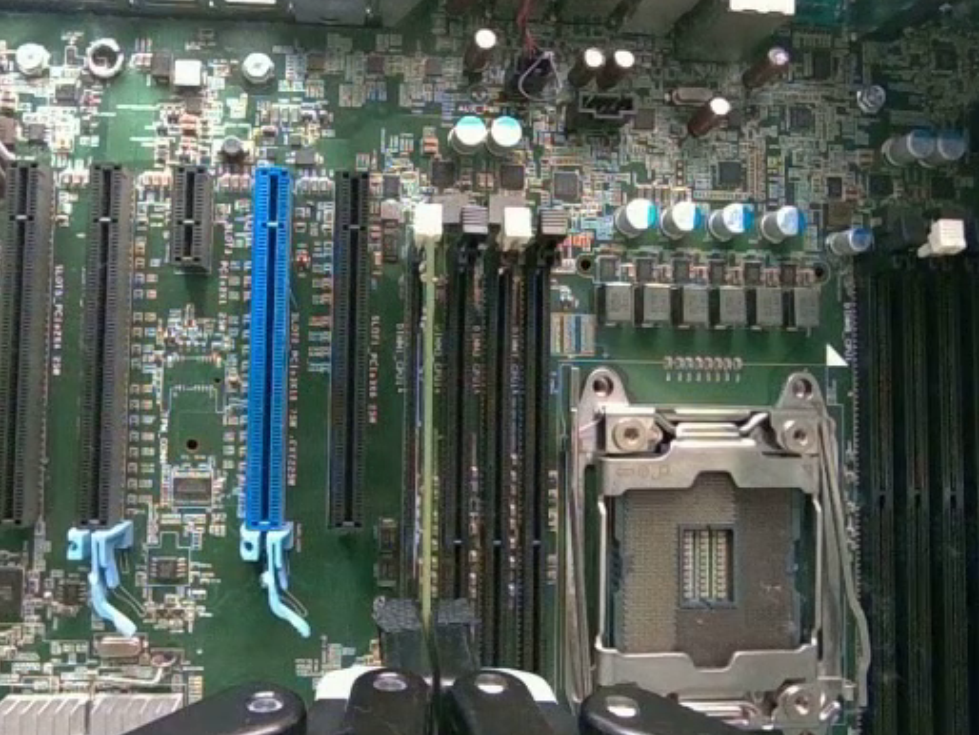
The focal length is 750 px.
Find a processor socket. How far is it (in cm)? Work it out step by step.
Location: (707, 545)
Edges: (562, 556), (842, 564)
Apparent span = √((842 - 562)² + (564 - 556)²) = 280 px
Actual span ≈ 7.7 cm
Depth = focal length × actual span / apparent span = 750 × 7.7 / 280 = 20.6 cm
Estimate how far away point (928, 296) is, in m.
0.20
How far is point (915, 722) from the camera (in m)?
0.20
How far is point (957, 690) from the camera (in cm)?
20.0
